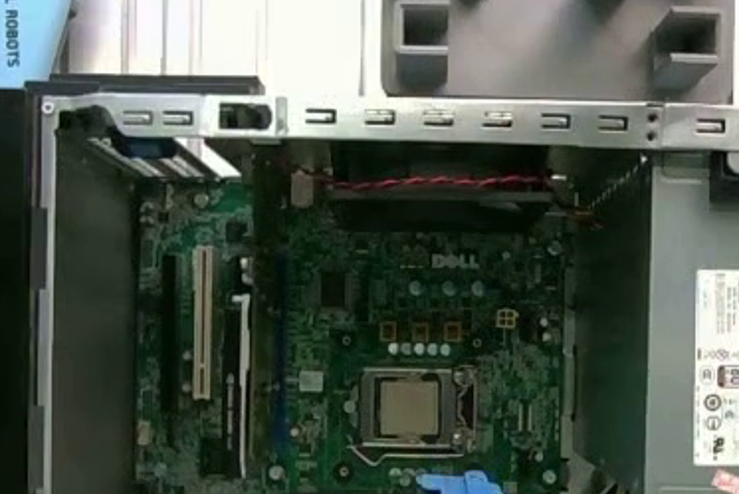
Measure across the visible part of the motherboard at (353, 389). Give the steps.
Actual size ≈ 24.3 cm
Edges: (137, 387), (563, 392)
Apparent size = √((563 − 137)² + (392 − 387)²) = 426 px
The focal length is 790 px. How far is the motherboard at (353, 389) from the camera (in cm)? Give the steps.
Depth = focal length × actual size / apparent size = 790 × 24.3 / 426 = 45.1 cm
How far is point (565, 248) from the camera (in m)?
0.452
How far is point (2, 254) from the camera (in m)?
0.291
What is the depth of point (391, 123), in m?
0.292
